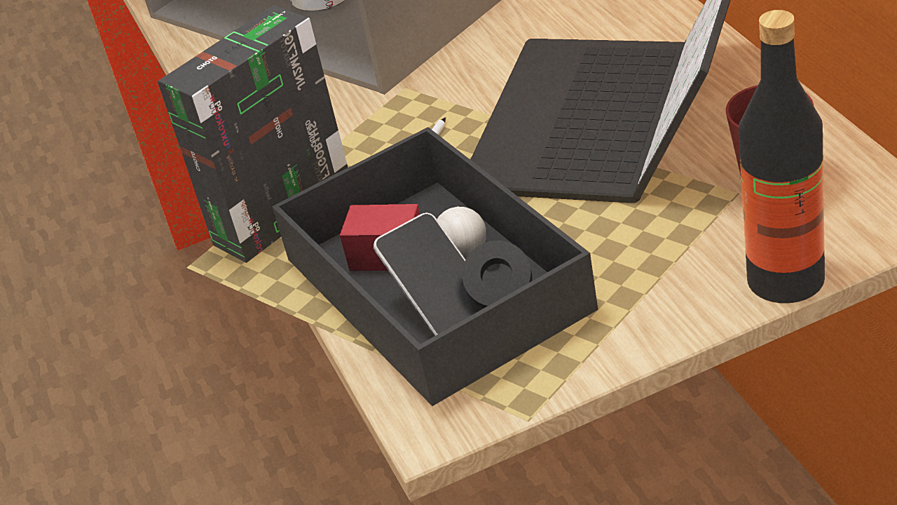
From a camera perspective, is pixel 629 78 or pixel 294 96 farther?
pixel 629 78

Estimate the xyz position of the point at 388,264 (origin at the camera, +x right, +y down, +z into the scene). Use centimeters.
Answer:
(-6.0, 1.2, 154.7)

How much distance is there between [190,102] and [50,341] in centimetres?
169.5

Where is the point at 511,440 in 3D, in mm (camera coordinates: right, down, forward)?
(59, 175, 1434)

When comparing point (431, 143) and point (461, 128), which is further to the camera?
point (461, 128)

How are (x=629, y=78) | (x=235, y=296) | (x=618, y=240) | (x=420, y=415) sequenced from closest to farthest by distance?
(x=420, y=415), (x=618, y=240), (x=629, y=78), (x=235, y=296)

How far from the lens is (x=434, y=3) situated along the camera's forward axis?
1931 millimetres

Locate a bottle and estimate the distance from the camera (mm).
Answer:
[782,174], 1404 mm

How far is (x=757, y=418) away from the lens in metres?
2.65

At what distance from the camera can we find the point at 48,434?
2921mm

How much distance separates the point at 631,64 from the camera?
1847 mm

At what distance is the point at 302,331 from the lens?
3028 mm

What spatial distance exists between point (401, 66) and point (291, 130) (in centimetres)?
28.6

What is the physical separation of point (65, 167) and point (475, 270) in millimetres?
2297

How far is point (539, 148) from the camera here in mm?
1748

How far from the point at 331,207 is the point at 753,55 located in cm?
55.3

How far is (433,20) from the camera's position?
194.0 centimetres

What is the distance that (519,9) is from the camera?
79.22 inches
